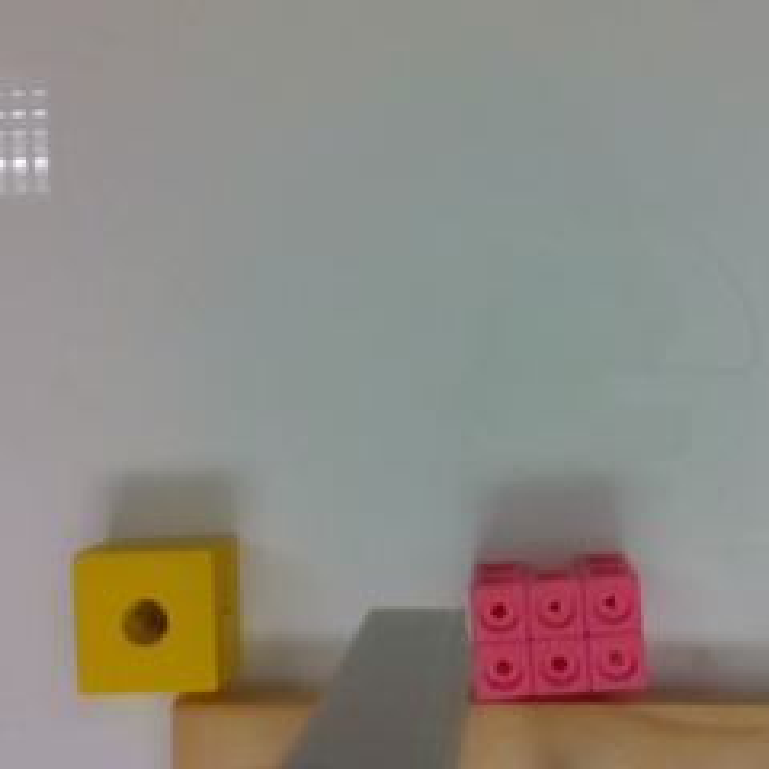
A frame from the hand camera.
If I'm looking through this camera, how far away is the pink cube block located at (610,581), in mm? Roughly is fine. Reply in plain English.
Depth: 338 mm.
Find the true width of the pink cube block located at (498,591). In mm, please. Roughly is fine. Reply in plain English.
Looks like 18 mm.
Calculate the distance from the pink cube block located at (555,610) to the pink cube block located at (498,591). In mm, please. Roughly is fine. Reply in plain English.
21 mm or so.
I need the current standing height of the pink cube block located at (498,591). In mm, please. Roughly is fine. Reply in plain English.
I'd say 37 mm.
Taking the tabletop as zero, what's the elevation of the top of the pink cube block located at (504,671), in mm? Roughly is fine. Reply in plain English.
It reaches 37 mm.
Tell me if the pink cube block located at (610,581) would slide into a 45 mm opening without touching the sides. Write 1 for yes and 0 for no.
1
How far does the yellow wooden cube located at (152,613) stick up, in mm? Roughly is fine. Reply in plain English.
It stands 28 mm high.
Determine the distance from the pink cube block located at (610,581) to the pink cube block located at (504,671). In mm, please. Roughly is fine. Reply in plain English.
Estimated: 49 mm.
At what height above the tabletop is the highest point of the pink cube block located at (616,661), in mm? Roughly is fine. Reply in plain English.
Its top is 37 mm up.
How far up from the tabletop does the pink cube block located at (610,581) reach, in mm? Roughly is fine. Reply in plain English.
It's 37 mm tall.
